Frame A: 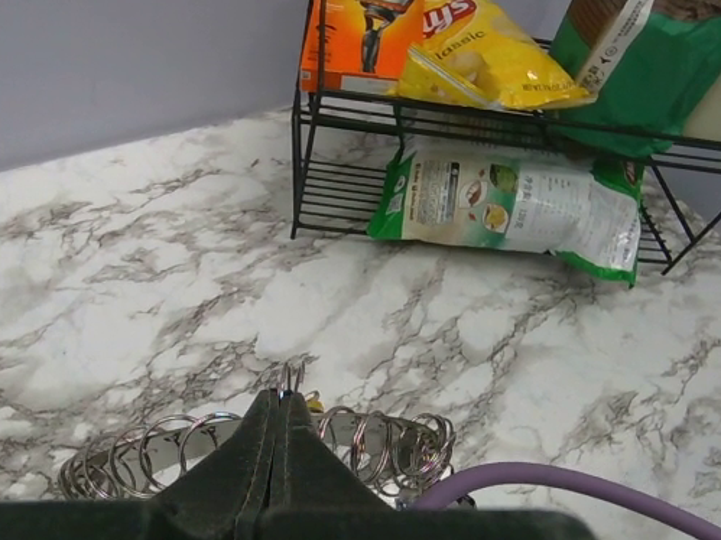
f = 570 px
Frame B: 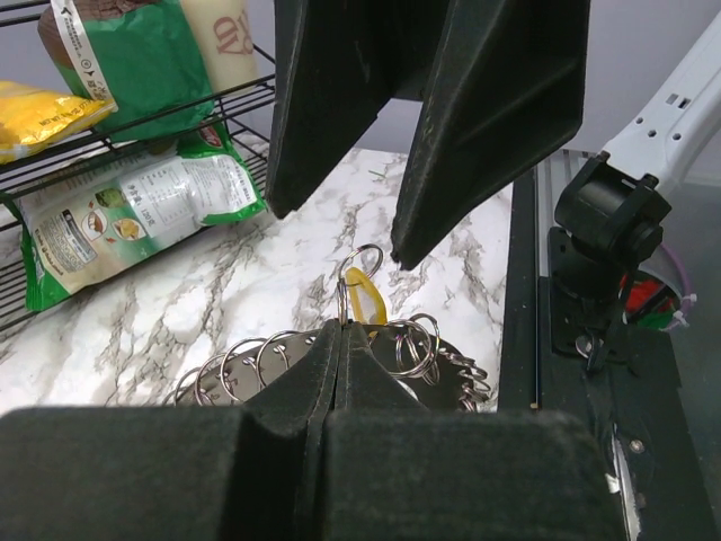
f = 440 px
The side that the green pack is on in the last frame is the left.
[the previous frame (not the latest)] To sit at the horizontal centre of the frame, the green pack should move left.
